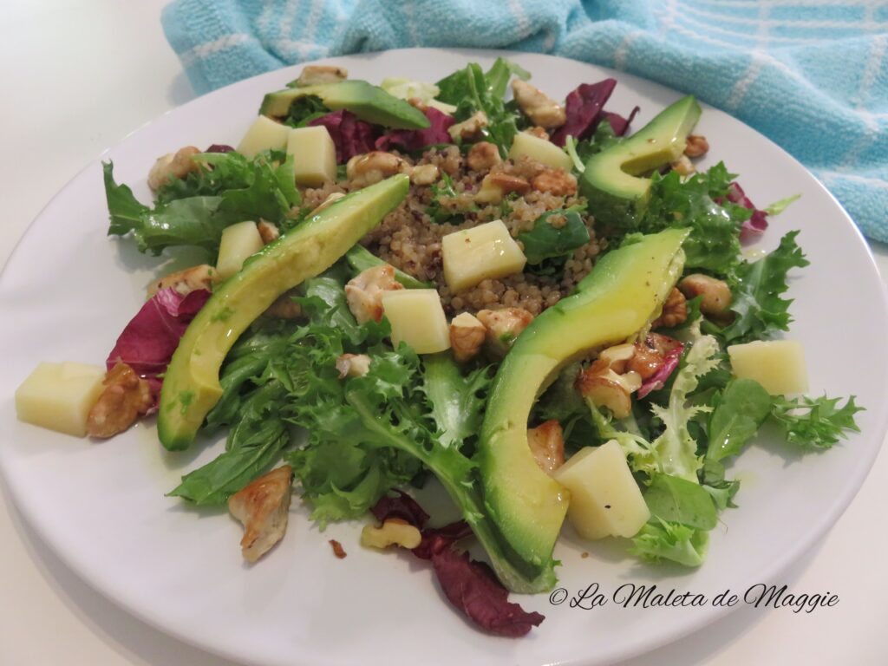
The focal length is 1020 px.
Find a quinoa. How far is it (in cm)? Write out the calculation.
Pixel: (426, 233)
Edges: (305, 191), (590, 265)
Span in the image = sqrt((590 - 305)^2 + (265 - 191)^2) = 294 px
Physical span ≈ 7.9 cm
Distance from the camera = focal length * physical span / span in the image = 1020 * 7.9 / 294 = 27.4 cm
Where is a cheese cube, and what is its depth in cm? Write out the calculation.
Pixel: (602, 492)
Edges: (582, 448), (627, 538)
Span in the image = sqrt((627 - 582)^2 + (538 - 448)^2) = 101 px
Physical span ≈ 2.1 cm
Distance from the camera = focal length * physical span / span in the image = 1020 * 2.1 / 101 = 21.2 cm
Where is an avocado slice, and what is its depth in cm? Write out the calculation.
Pixel: (535, 368)
Edges: (498, 572), (642, 237)
Span in the image = sqrt((642 - 498)^2 + (572 - 237)^2) = 365 px
Physical span ≈ 8.2 cm
Distance from the camera = focal length * physical span / span in the image = 1020 * 8.2 / 365 = 22.9 cm
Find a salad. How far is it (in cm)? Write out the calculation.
Pixel: (457, 326)
Edges: (41, 369), (855, 407)
Span in the image = sqrt((855 - 41)^2 + (407 - 369)^2) = 815 px
Physical span ≈ 19.9 cm
Distance from the camera = focal length * physical span / span in the image = 1020 * 19.9 / 815 = 24.9 cm
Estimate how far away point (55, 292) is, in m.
0.273
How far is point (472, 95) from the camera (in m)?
0.329
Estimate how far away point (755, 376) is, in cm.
24.4
